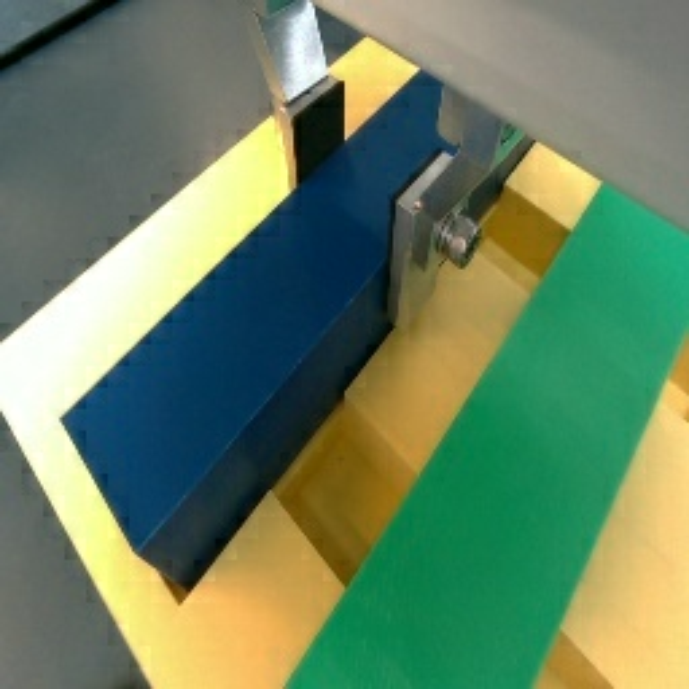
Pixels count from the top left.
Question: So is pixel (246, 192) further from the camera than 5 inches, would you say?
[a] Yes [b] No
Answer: a

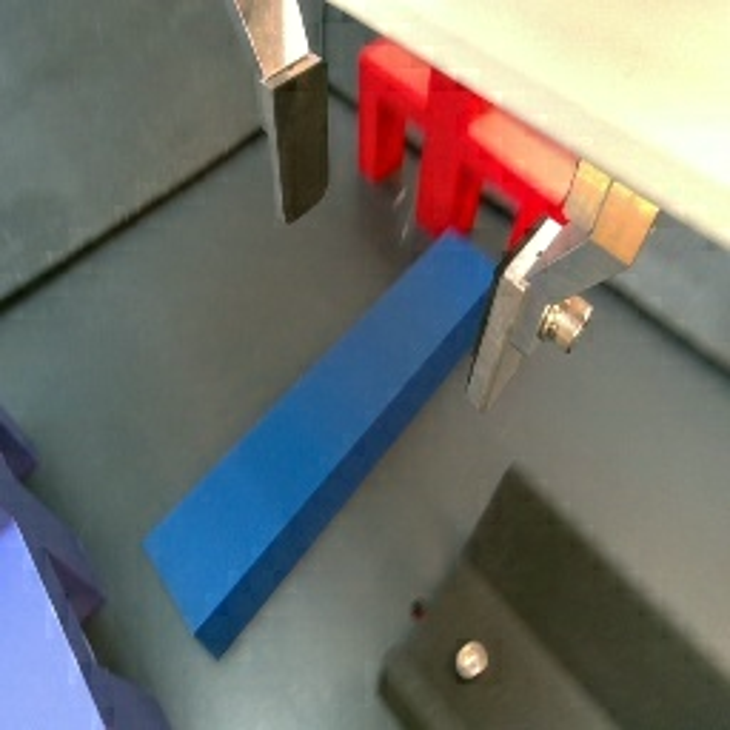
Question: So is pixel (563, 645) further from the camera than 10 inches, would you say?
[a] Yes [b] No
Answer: b

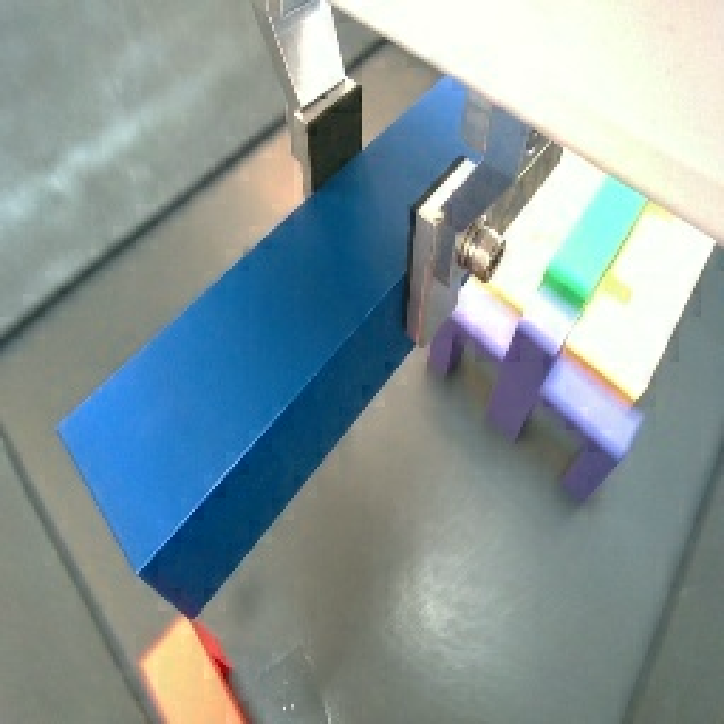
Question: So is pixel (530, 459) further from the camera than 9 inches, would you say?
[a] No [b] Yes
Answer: b

